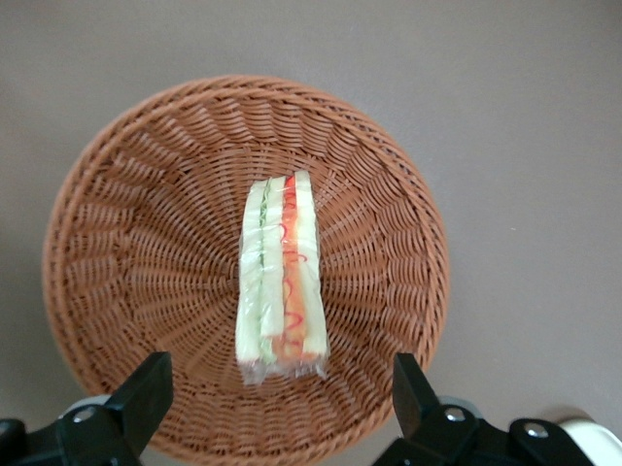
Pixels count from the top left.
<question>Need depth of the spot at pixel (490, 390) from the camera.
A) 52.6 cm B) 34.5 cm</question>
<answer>B</answer>
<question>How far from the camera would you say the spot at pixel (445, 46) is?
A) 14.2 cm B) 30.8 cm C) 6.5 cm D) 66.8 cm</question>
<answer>B</answer>
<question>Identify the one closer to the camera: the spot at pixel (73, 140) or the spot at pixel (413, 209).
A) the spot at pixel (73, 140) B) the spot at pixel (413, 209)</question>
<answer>B</answer>
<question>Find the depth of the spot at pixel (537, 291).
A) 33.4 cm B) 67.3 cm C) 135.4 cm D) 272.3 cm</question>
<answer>A</answer>
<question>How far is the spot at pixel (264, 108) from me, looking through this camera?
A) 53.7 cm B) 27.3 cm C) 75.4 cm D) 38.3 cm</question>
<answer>B</answer>
